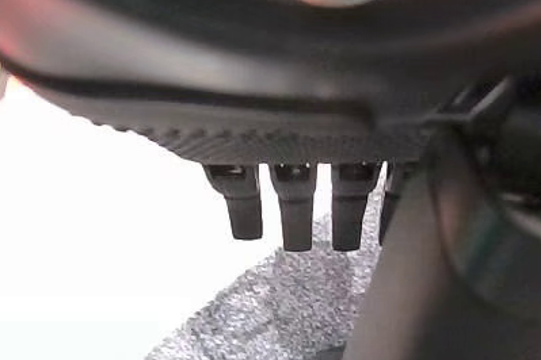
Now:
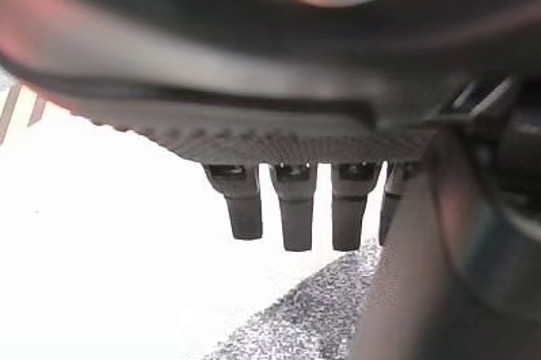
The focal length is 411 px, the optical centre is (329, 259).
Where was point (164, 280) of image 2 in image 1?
[70, 307]
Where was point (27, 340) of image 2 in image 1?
out of view
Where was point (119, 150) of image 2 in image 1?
[13, 176]
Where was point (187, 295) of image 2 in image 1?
[96, 320]
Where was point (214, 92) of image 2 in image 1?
on the gripper
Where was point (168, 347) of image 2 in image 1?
out of view
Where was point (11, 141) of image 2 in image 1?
out of view
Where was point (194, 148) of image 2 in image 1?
on the gripper
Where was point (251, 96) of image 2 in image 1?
on the gripper
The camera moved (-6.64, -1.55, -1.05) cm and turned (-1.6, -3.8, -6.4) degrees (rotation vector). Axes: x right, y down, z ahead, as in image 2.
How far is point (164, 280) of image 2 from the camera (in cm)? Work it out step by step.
Same point in image 1: (70, 307)
Lens distortion: small
With the camera's turn undone = (70, 307) rotated by (1.6, 3.8, 6.4) degrees = (104, 267)
Shift in x = 104 - 164 = -60 px
Pixels from centre = 104 - 329 = -225 px
Depth = (focal length * move right - pixels from centre * move ahead) / shift = (411 * (-6.64) - (-225) * (-1.05)) / (-60) = (-2729.04 - 236.25) / (-60) = -2965.29 / (-60) = 49.4 cm
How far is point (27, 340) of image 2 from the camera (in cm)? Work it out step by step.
Same point in image 1: out of view, so can't triangulate
Estimated depth: about 48.3 cm
